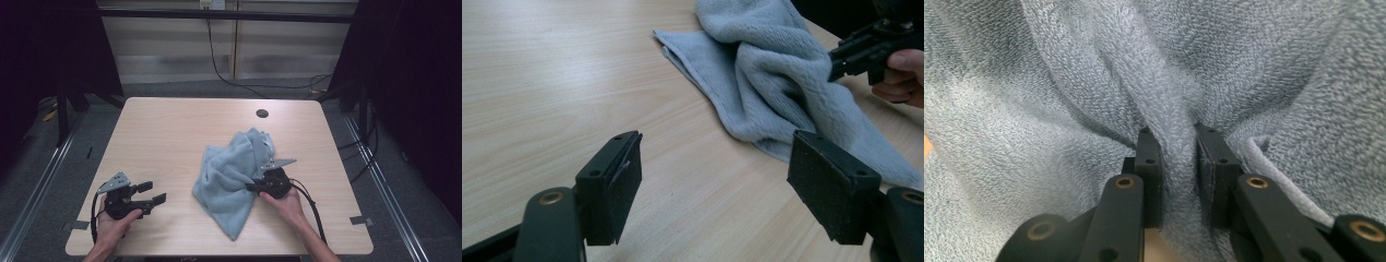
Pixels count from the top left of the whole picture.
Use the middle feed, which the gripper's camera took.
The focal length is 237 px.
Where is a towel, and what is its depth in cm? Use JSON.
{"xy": [766, 76], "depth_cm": 21.7}
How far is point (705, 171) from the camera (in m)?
0.19
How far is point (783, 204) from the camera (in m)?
0.19
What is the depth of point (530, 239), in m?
0.05
